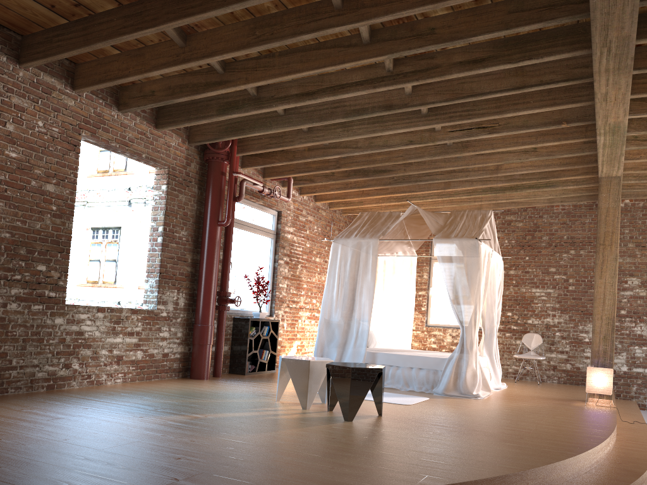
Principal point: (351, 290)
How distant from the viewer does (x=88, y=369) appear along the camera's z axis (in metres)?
6.08

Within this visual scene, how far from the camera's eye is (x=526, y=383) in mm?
9964

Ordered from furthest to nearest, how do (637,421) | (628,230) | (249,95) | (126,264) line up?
(126,264)
(628,230)
(637,421)
(249,95)

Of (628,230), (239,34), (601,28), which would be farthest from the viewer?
(628,230)

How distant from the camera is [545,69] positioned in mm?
5510

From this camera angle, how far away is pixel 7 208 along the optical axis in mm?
5199

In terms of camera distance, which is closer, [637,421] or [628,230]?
[637,421]

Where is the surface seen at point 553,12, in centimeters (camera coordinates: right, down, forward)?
(158, -218, 437)

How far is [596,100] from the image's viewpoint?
5.24 metres

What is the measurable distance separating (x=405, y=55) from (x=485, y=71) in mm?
825

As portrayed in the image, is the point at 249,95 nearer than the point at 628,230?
Yes

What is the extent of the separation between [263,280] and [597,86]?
5.50 meters

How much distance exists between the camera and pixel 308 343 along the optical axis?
414 inches

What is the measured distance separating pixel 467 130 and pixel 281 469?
5155 millimetres

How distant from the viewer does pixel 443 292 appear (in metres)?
11.3

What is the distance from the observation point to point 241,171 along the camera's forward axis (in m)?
8.43

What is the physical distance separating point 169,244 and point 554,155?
5.30m

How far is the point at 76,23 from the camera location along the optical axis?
4.93m

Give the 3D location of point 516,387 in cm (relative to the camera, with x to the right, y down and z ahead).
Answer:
(269, 157, 906)

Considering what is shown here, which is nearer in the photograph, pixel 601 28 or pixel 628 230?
pixel 601 28

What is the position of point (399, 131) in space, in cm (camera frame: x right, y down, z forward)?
(58, -194, 678)

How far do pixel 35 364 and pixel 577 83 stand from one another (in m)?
5.99

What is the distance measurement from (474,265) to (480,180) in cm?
236
